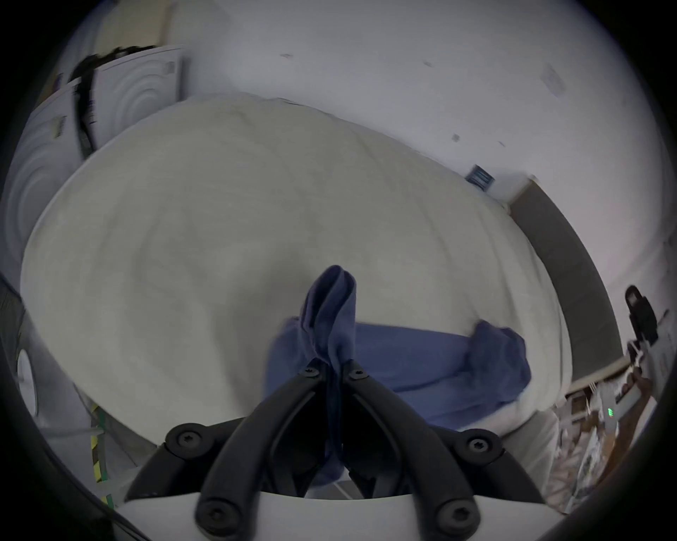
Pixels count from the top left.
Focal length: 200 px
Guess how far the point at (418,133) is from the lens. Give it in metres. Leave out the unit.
0.843
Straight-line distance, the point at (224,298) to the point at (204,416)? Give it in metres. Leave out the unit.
0.143
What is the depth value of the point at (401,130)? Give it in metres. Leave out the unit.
0.846
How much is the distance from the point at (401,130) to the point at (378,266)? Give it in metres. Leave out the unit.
0.927
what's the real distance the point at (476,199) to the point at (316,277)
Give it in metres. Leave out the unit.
0.942
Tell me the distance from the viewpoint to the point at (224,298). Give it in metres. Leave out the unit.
0.220
